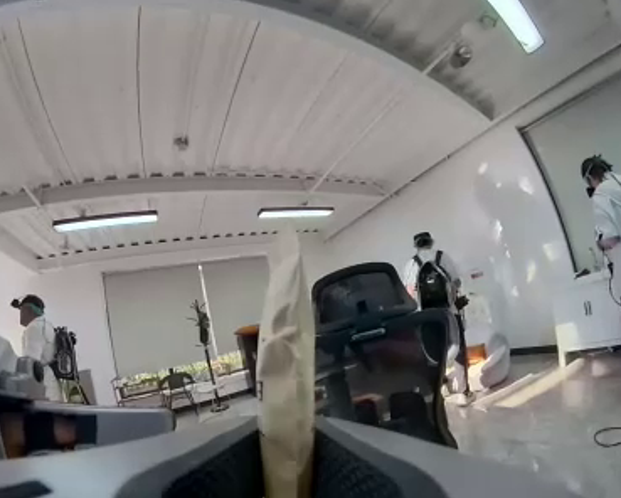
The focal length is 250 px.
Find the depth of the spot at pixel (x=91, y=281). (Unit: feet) The camera is 10.9 ft from the spot at pixel (x=91, y=281).
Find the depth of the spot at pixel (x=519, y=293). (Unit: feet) The camera is 8.3 ft from the spot at pixel (x=519, y=293).
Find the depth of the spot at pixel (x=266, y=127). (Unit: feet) The camera is 7.8 ft from the spot at pixel (x=266, y=127).
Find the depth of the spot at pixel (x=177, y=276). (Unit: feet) The camera is 13.0 ft from the spot at pixel (x=177, y=276).
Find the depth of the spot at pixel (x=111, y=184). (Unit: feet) The camera is 7.4 ft from the spot at pixel (x=111, y=184).
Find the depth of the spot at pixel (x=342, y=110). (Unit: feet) The camera is 7.9 ft from the spot at pixel (x=342, y=110).
